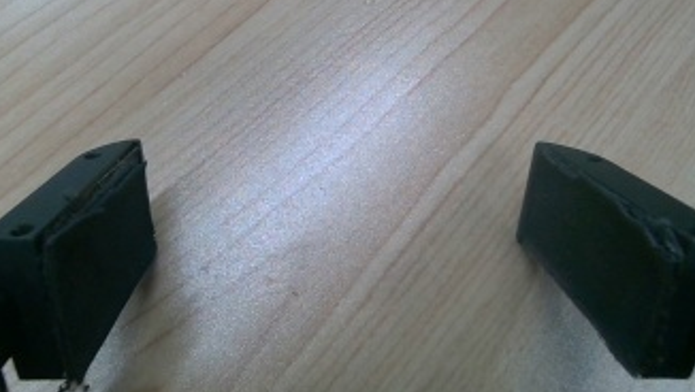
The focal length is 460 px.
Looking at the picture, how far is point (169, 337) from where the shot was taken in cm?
9.1

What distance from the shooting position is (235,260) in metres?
0.099

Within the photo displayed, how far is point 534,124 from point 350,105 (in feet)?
0.151

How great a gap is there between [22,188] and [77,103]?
0.025 meters

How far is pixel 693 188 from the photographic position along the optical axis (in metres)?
0.116

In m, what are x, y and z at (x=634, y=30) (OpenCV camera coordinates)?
(0.080, -0.046, 0.134)

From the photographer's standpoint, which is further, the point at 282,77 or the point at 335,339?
the point at 282,77

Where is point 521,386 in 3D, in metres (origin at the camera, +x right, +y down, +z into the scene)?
(0.034, 0.037, 0.095)

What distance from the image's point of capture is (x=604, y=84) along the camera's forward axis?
0.126m

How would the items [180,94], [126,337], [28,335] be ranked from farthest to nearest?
[180,94] → [126,337] → [28,335]

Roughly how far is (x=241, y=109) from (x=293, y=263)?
0.134ft

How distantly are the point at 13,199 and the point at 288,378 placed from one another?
2.88 inches

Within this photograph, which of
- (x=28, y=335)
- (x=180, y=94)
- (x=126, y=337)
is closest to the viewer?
(x=28, y=335)

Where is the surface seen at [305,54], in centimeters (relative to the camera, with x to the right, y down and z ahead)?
(-1.1, -3.8, 12.1)

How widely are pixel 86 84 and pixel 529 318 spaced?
11.8 cm

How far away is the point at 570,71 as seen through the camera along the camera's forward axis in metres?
0.127

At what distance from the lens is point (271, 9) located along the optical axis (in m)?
0.126

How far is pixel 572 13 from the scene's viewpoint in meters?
0.135

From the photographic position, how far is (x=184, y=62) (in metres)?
0.116

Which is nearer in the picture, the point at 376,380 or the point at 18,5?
the point at 376,380

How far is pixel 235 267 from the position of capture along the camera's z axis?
9.8cm

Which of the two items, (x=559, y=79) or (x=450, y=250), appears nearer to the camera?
(x=450, y=250)

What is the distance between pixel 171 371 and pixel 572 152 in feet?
0.283
